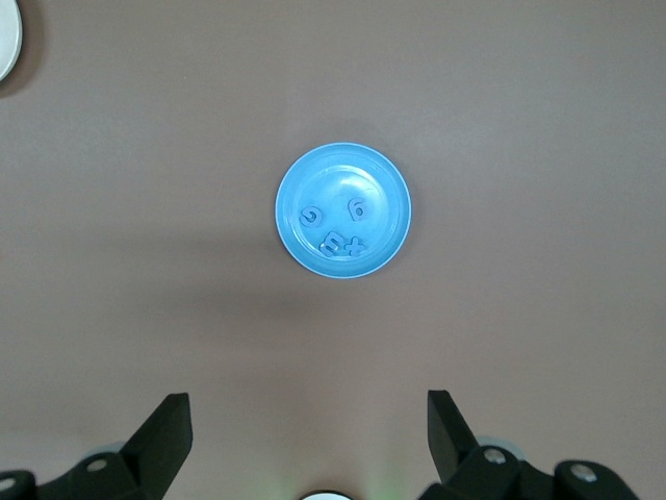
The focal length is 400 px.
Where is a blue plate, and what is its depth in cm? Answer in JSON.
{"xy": [343, 203], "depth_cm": 60.3}
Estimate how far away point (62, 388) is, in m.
0.680
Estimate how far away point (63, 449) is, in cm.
70.0
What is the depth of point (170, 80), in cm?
58.7
